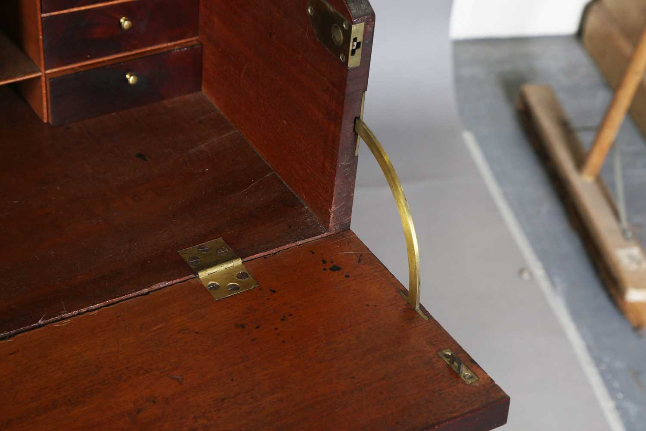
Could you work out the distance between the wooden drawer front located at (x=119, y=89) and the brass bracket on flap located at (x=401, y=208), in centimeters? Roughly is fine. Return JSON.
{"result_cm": 41}
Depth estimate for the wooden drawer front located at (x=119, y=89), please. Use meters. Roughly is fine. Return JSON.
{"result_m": 1.50}
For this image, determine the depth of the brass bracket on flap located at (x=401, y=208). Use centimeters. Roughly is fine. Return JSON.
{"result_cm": 126}
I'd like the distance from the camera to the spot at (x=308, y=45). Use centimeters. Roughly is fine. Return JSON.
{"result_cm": 129}
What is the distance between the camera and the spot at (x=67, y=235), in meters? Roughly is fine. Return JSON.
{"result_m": 1.34}
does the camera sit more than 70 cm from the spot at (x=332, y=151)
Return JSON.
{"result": true}
